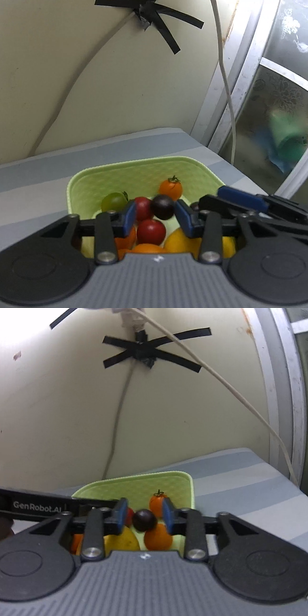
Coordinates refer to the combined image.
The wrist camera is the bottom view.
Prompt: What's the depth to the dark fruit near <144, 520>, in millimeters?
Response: Approx. 132 millimeters

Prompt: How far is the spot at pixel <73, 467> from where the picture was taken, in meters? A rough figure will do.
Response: Approx. 0.41 meters

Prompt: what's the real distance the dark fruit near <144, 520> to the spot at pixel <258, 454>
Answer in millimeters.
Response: Approx. 362 millimeters

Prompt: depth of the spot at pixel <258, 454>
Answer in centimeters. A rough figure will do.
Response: Approx. 38 centimeters

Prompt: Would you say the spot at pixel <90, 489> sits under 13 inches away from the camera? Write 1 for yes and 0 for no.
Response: 1

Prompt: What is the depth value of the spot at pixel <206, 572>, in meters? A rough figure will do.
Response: Approx. 0.05 meters

